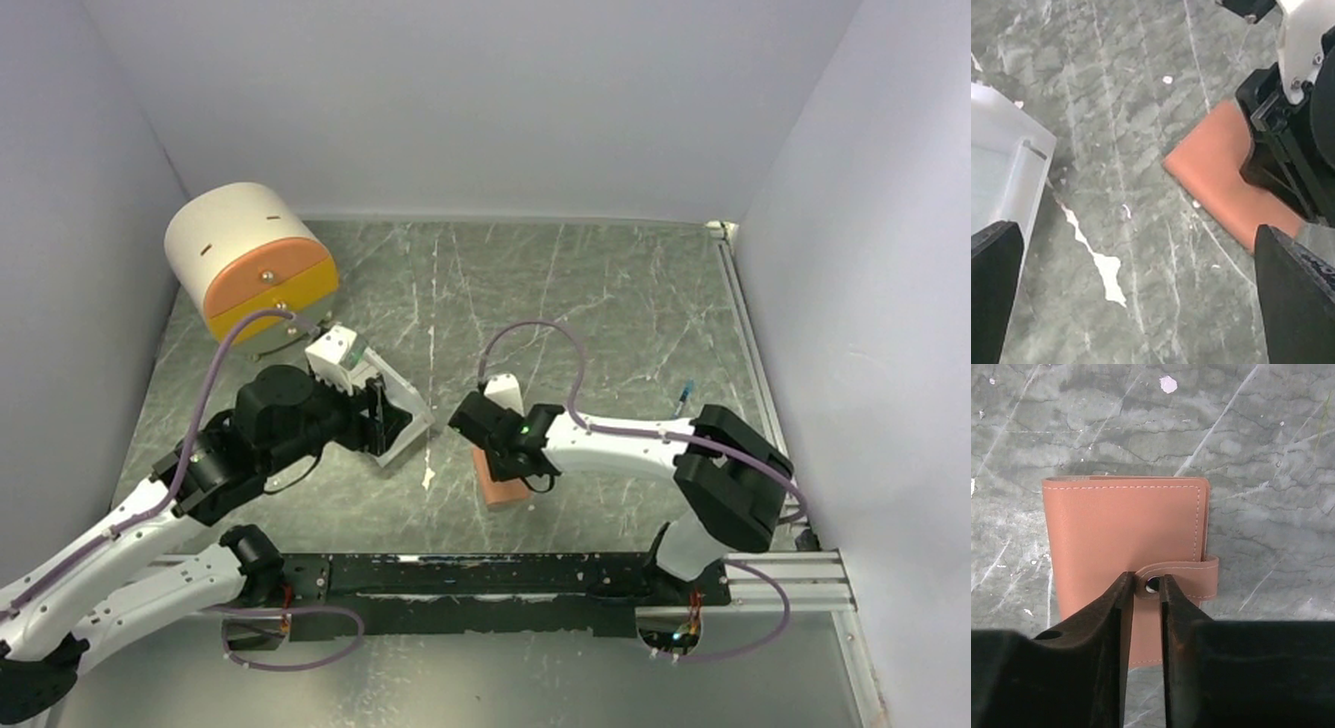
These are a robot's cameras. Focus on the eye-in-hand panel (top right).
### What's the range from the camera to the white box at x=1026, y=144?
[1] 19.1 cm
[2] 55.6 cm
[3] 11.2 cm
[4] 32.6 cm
4

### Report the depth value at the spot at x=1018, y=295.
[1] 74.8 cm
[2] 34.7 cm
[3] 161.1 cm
2

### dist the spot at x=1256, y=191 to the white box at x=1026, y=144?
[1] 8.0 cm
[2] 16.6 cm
2

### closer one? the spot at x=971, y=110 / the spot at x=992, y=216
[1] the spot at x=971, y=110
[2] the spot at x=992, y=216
1

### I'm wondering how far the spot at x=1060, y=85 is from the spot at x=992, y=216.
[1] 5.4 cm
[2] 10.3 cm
2

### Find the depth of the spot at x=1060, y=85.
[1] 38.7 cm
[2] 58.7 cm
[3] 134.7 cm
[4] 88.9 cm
1

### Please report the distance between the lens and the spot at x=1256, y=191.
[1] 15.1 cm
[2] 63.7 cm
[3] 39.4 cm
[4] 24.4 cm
3

